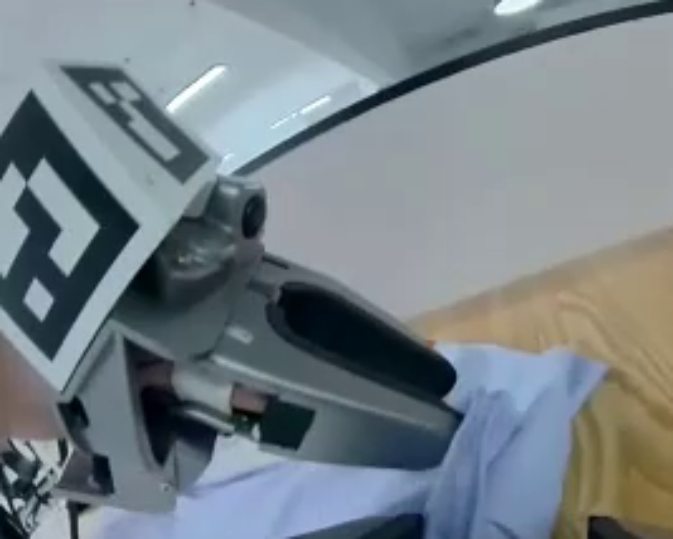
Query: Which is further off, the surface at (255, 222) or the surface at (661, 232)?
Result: the surface at (661, 232)
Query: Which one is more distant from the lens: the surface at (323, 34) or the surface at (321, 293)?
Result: the surface at (323, 34)
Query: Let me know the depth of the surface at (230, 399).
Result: 12.6 centimeters
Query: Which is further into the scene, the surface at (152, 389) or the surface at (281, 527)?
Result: the surface at (281, 527)
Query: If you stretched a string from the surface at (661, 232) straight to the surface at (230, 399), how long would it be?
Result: 43.1 centimeters
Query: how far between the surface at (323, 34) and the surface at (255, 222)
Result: 315.5 centimeters
